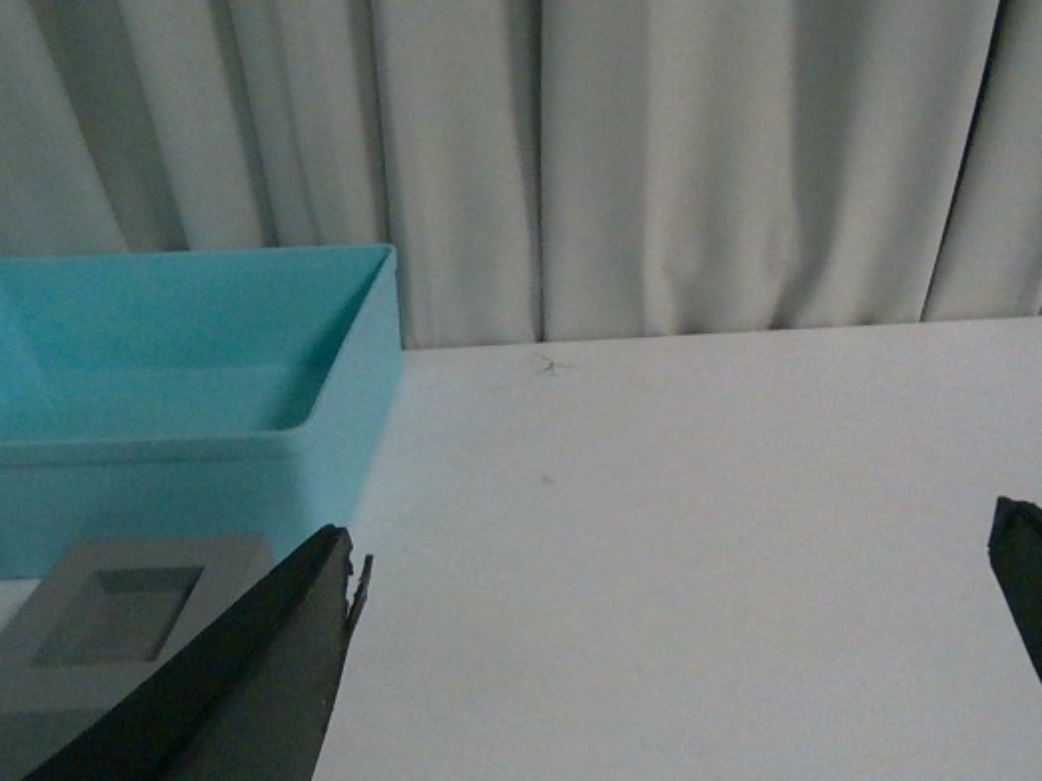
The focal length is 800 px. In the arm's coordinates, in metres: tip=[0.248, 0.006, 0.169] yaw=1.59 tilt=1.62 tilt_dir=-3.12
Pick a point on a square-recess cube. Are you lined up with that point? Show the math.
Square-recess cube: at (106, 632)
Going straight down, the gripper lands: below the picture
Gap right in the picture ≈ -0.217 m
Gap up in the picture ≈ 0.165 m
Picture right, in the arm's axes = (cos(yaw), sin(yaw)) = (cos(1.59), sin(1.59)) = (-0.019, 1.000)
Picture up, in the arm's axes = (-sin(yaw), cos(yaw)) = (-1.000, -0.019)
Move = gap right · picture right + gap up · picture up = -0.217 · (-0.019, 1.000) + 0.165 · (-1.000, -0.019) = (-0.161, -0.220) m
New position = tip + move = (0.248, 0.006) + (-0.161, -0.220) = (0.087, -0.214) m
Length of the move = √((-0.161)² + (-0.220)²) = 0.273 m
Lined up (within 0.02 m)? 0.273 ≥ 0.02, so no
